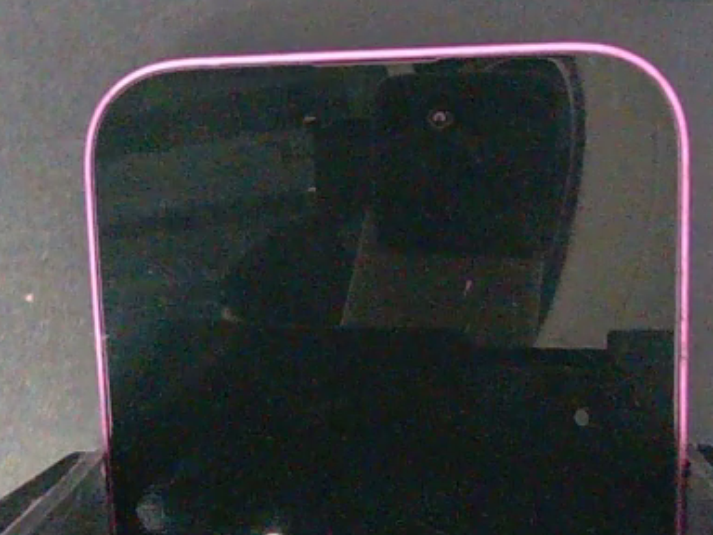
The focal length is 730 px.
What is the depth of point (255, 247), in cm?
8.7
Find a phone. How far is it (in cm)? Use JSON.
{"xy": [390, 290], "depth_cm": 8.5}
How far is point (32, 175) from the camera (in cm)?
10.1
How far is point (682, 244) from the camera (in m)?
0.083
